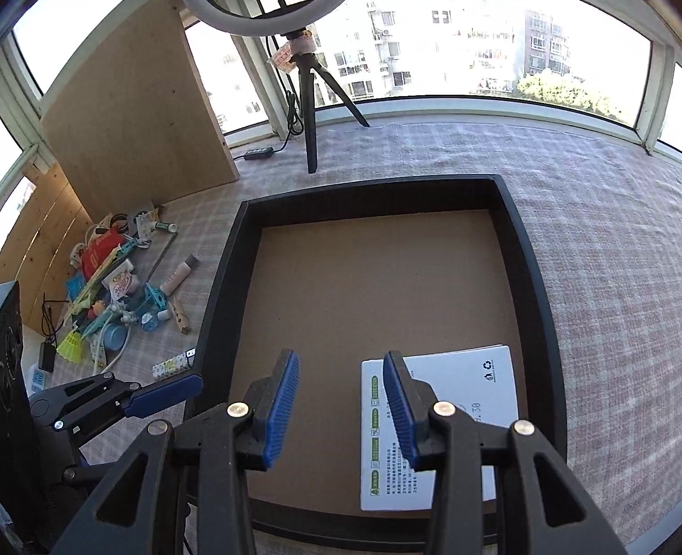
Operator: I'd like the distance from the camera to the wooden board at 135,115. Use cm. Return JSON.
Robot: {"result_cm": 34.3}
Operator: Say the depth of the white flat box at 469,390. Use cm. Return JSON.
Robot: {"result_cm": 17.5}
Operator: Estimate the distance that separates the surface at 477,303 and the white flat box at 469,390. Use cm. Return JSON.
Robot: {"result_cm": 9.7}
